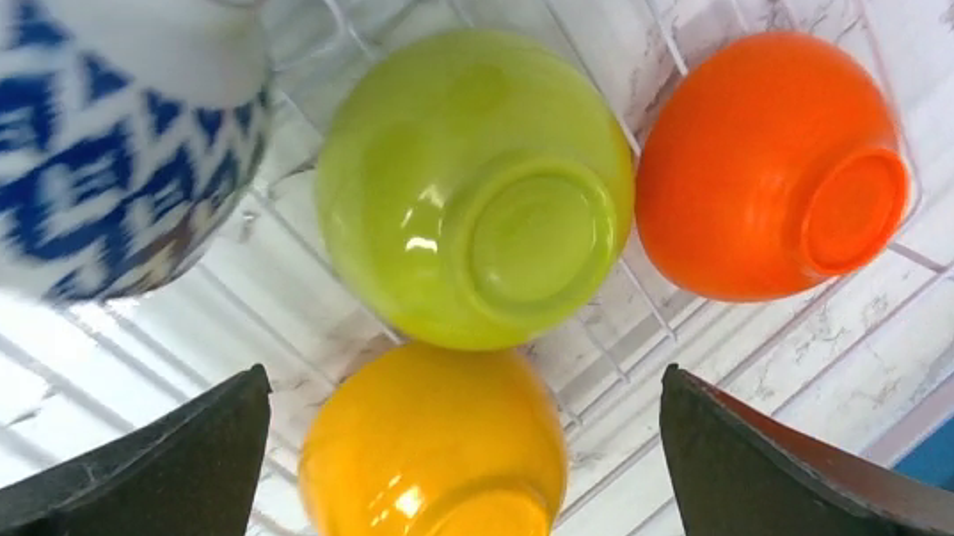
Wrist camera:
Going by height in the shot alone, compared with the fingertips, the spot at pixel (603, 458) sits lower.
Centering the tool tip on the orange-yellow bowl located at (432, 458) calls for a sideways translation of 0.4 inches to the left.
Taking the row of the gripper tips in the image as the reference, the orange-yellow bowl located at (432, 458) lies below it.
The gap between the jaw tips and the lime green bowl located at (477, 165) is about 2.8 inches.
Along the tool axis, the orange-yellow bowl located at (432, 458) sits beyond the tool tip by 1.2 inches.
